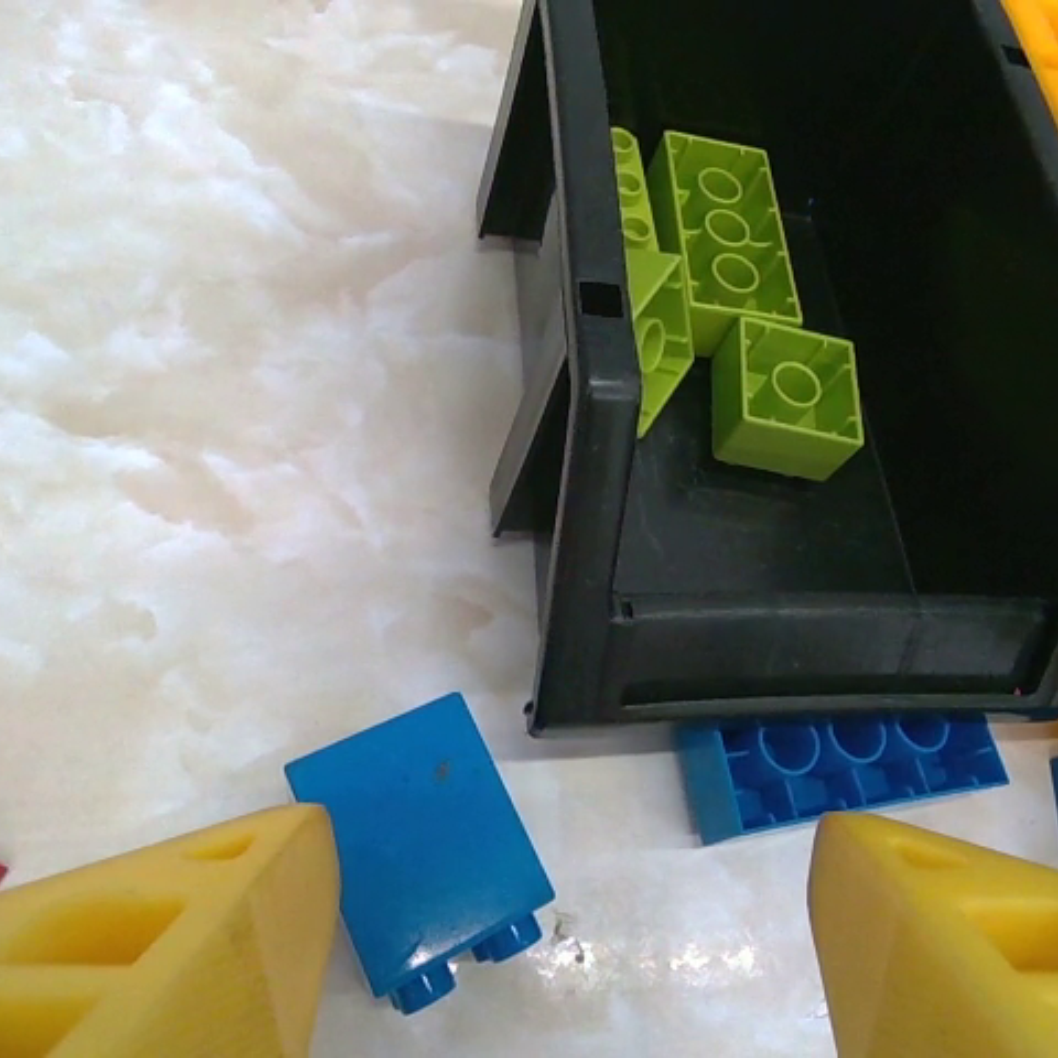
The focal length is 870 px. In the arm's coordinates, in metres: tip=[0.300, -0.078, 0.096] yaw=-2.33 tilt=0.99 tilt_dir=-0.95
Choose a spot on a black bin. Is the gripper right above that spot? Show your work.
Black bin: pixel (571, 439)
Spot straight below the gripper: (482, 902)
Offset right in the picture ~ 0.002 m
Offset up in the picture ~ 0.061 m
Picture right, in the arm's axes = (cos(yaw), sin(yaw)) = (cos(-2.33), sin(-2.33)) = (-0.688, -0.725)
Picture up, in the arm's axes = (-sin(yaw), cos(yaw)) = (0.725, -0.688)
Move = offset right * picture right + offset up * picture up = 0.002 * (-0.688, -0.725) + 0.061 * (0.725, -0.688) = (0.043, -0.043) m
New position = tip + move = (0.300, -0.078) + (0.043, -0.043) = (0.343, -0.121) m
Length of the move = sqrt(0.043**2 + (-0.043)**2) = 0.061 m
Lined up (within 0.02 m)? 0.061 >= 0.02, so no
